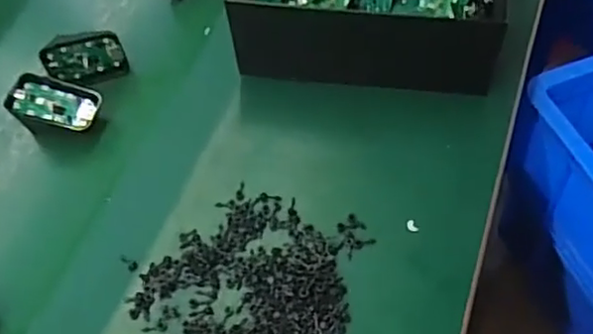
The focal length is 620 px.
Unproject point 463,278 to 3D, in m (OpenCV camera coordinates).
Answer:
(0.126, 0.084, 0.447)

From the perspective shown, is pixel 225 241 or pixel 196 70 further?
pixel 196 70

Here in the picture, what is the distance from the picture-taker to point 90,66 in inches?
23.13

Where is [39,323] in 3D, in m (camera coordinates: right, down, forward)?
(-0.187, 0.116, 0.466)

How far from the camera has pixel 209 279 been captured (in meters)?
0.466

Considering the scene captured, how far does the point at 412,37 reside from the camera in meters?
0.541

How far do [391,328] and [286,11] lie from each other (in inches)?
11.08

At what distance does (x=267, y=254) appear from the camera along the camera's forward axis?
47.3 cm

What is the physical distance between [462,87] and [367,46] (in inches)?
3.62

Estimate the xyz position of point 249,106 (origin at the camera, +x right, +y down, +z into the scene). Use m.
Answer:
(-0.040, -0.053, 0.560)

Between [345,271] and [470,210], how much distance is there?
11.2 cm

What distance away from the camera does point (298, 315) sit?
437mm

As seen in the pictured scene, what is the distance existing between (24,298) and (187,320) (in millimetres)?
130

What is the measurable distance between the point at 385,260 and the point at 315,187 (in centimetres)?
8.5

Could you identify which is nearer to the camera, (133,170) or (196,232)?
(196,232)

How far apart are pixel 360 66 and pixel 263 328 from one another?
0.251 m

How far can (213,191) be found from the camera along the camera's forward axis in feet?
1.677

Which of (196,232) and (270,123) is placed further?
(270,123)

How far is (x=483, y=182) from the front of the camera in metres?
0.495

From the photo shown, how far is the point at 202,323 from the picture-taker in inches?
17.55

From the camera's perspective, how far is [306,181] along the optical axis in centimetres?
51.0
